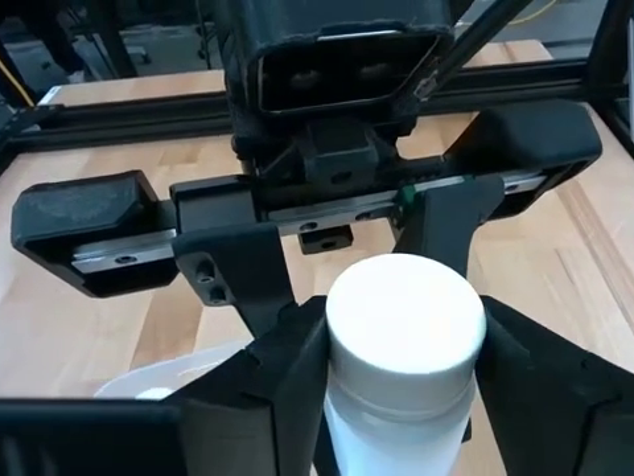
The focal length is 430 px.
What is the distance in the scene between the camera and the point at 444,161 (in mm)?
156

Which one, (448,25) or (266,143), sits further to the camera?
(266,143)

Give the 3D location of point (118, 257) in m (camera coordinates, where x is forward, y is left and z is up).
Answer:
(0.133, 0.060, -0.006)

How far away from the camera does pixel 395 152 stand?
0.479 feet

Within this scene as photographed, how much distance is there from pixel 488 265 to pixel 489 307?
0.279m

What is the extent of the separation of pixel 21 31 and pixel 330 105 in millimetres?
2430

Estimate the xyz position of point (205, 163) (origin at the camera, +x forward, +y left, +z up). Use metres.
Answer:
(0.496, 0.126, 0.085)

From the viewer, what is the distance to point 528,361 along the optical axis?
7.1 centimetres

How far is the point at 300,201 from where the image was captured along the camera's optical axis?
0.475 ft

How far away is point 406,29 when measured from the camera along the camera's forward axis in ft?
0.308

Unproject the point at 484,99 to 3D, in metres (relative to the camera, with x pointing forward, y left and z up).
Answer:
(0.499, -0.201, 0.166)

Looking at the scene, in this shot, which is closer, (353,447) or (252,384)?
(252,384)

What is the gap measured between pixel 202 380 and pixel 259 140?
0.083 metres

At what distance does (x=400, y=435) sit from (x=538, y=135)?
0.105 m

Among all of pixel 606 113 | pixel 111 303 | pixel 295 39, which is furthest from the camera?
pixel 606 113

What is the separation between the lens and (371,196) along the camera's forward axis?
0.148 metres

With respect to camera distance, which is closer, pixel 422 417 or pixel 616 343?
pixel 422 417

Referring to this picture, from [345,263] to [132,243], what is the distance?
25.6 centimetres

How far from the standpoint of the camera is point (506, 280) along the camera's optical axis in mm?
338

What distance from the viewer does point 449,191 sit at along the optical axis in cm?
13.3

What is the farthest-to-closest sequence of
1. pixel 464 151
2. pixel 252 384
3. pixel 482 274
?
pixel 482 274
pixel 464 151
pixel 252 384

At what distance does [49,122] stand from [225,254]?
0.567 metres

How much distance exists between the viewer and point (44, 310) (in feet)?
1.246
